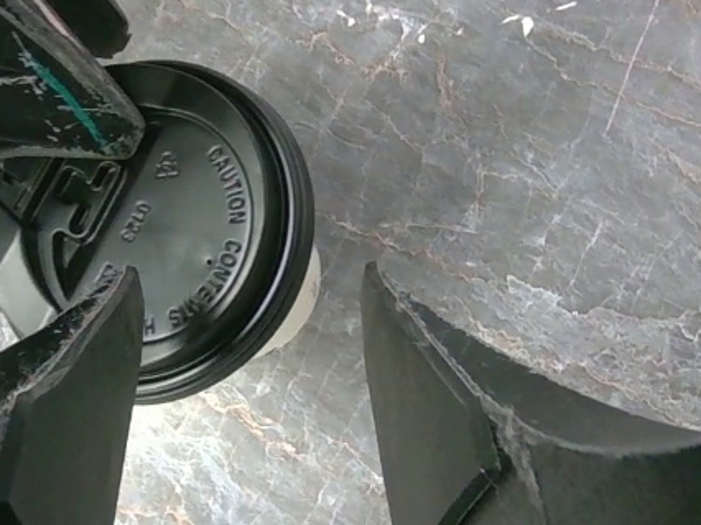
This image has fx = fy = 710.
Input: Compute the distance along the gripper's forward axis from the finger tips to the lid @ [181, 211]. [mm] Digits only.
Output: 28
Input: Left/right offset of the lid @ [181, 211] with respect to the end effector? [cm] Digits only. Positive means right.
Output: -1.7
